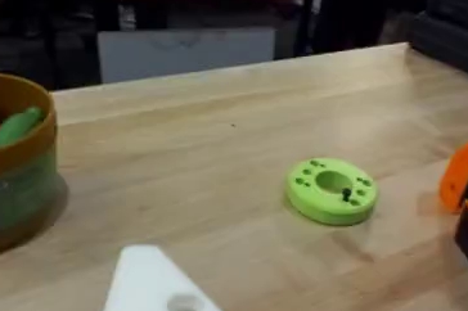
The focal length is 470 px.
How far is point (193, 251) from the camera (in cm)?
40.0
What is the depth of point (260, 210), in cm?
45.3
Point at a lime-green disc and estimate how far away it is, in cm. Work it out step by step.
Position in the image: (331, 189)
Edges: (287, 177), (372, 205)
Apparent size = √((372 − 287)² + (205 − 177)²) = 89 px
Actual size ≈ 8.6 cm
Depth = focal length × actual size ÷ apparent size = 470 × 8.6 ÷ 89 = 45.4 cm
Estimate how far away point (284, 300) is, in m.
0.368
